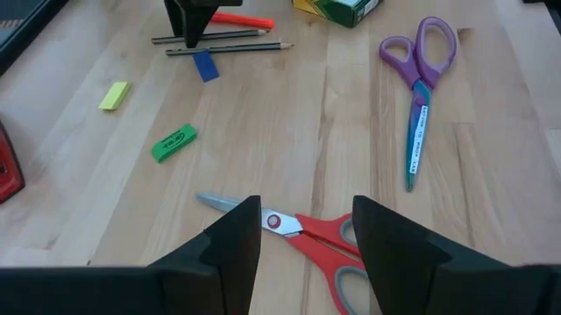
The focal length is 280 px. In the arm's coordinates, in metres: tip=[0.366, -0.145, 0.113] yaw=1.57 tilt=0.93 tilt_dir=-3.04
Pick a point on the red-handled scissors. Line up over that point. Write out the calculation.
Red-handled scissors: pixel (302, 228)
Spot straight below the gripper: (318, 272)
Error right in the picture ≈ -0.010 m
Error up in the picture ≈ 0.031 m
Picture right, in the arm's axes = (cos(yaw), sin(yaw)) = (cos(1.57), sin(1.57)) = (0.001, 1.000)
Picture up, in the arm's axes = (-sin(yaw), cos(yaw)) = (-1.000, 0.001)
Move = error right · picture right + error up · picture up = -0.010 · (0.001, 1.000) + 0.031 · (-1.000, 0.001) = (-0.031, -0.010) m
New position = tip + move = (0.366, -0.145) + (-0.031, -0.010) = (0.335, -0.155) m
Distance to move = √((-0.031)² + (-0.010)²) = 0.033 m
Lined up already (within 0.02 m)? 0.033 ≥ 0.02, so no
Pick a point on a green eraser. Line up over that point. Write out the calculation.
Green eraser: pixel (184, 136)
Spot straight below the gripper: (318, 272)
Error right in the picture ≈ -0.129 m
Error up in the picture ≈ 0.136 m
Picture right, in the arm's axes = (cos(yaw), sin(yaw)) = (cos(1.57), sin(1.57)) = (0.001, 1.000)
Picture up, in the arm's axes = (-sin(yaw), cos(yaw)) = (-1.000, 0.001)
Move = error right · picture right + error up · picture up = -0.129 · (0.001, 1.000) + 0.136 · (-1.000, 0.001) = (-0.136, -0.129) m
New position = tip + move = (0.366, -0.145) + (-0.136, -0.129) = (0.230, -0.274) m
Distance to move = √((-0.136)² + (-0.129)²) = 0.187 m
Lined up already (within 0.02 m)? 0.187 ≥ 0.02, so no
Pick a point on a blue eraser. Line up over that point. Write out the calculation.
Blue eraser: pixel (202, 57)
Spot straight below the gripper: (318, 272)
Error right in the picture ≈ -0.128 m
Error up in the picture ≈ 0.258 m
Picture right, in the arm's axes = (cos(yaw), sin(yaw)) = (cos(1.57), sin(1.57)) = (0.001, 1.000)
Picture up, in the arm's axes = (-sin(yaw), cos(yaw)) = (-1.000, 0.001)
Move = error right · picture right + error up · picture up = -0.128 · (0.001, 1.000) + 0.258 · (-1.000, 0.001) = (-0.258, -0.128) m
New position = tip + move = (0.366, -0.145) + (-0.258, -0.128) = (0.108, -0.273) m
Distance to move = √((-0.258)² + (-0.128)²) = 0.288 m
Lined up already (within 0.02 m)? 0.288 ≥ 0.02, so no
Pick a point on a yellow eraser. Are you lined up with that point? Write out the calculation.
Yellow eraser: pixel (110, 104)
Spot straight below the gripper: (318, 272)
Error right in the picture ≈ -0.237 m
Error up in the picture ≈ 0.197 m
Picture right, in the arm's axes = (cos(yaw), sin(yaw)) = (cos(1.57), sin(1.57)) = (0.001, 1.000)
Picture up, in the arm's axes = (-sin(yaw), cos(yaw)) = (-1.000, 0.001)
Move = error right · picture right + error up · picture up = -0.237 · (0.001, 1.000) + 0.197 · (-1.000, 0.001) = (-0.197, -0.237) m
New position = tip + move = (0.366, -0.145) + (-0.197, -0.237) = (0.169, -0.382) m
Distance to move = √((-0.197)² + (-0.237)²) = 0.308 m
Lined up (within 0.02 m)? 0.308 ≥ 0.02, so no
